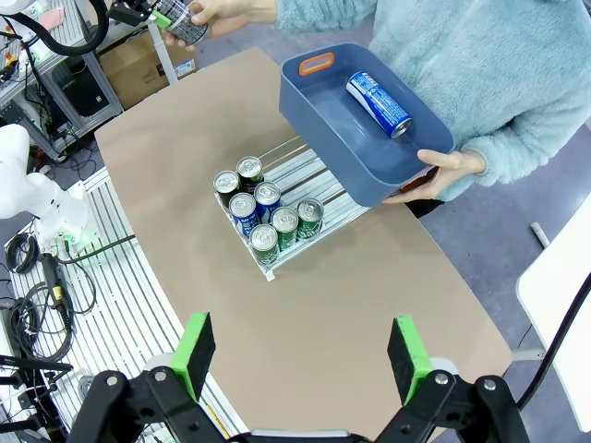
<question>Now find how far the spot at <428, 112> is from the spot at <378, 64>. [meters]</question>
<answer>0.132 m</answer>
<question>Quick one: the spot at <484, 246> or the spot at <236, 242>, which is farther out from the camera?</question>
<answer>The spot at <484, 246></answer>
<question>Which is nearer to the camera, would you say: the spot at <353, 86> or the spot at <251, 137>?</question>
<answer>The spot at <353, 86></answer>
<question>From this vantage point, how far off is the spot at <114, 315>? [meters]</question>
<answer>0.815 m</answer>
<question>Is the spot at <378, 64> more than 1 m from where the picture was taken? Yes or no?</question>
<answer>No</answer>
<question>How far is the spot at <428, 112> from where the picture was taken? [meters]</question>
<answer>0.521 m</answer>
